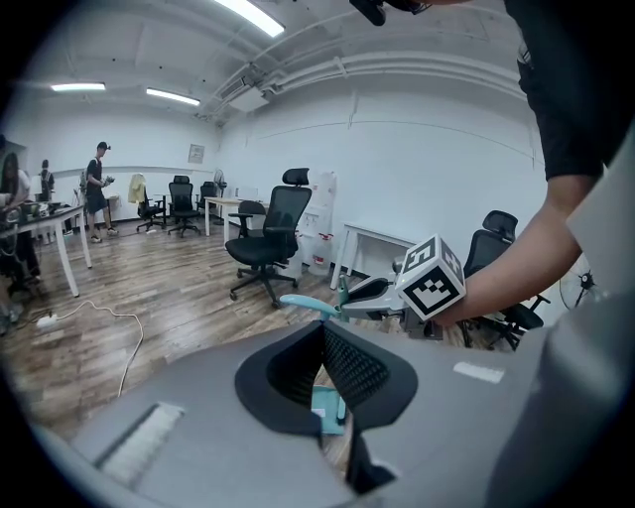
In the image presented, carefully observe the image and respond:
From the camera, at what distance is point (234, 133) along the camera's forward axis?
3078 millimetres

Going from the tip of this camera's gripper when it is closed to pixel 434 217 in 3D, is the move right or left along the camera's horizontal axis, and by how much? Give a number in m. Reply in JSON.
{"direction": "right", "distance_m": 1.319}

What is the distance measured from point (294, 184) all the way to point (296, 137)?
145.9 centimetres

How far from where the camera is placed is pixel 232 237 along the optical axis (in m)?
2.725

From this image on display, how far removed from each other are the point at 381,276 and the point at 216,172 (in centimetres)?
452.7

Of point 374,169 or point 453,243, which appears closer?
point 453,243

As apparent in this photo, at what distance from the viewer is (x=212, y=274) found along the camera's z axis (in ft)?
4.741

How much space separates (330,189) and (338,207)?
283 millimetres

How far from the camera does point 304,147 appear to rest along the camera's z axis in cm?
213.0

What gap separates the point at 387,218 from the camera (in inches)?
68.43

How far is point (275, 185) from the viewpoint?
2.570 meters

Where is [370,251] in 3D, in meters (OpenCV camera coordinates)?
(0.679, -0.012, 1.898)

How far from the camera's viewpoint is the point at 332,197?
2.019 meters

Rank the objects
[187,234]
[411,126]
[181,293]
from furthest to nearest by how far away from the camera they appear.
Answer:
[187,234], [411,126], [181,293]

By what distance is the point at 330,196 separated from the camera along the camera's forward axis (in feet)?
6.495

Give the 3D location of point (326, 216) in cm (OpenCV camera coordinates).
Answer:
(11.4, -49.3, 202.8)

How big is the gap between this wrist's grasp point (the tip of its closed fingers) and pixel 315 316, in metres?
1.197

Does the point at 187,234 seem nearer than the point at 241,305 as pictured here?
No

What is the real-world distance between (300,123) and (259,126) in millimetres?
1229

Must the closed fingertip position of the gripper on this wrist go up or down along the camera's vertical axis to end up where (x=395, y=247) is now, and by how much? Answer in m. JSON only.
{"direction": "up", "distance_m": 0.113}

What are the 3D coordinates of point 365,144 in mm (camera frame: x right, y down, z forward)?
(616, -1423, 1670)

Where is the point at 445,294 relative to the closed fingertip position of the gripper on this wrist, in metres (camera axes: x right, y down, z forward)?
(0.138, -0.005, 0.028)

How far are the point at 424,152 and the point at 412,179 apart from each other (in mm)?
370

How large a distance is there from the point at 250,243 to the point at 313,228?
3.052 ft

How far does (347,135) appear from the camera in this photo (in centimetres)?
175.4

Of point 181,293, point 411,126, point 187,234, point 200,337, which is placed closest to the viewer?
point 200,337

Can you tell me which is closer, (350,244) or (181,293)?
(181,293)
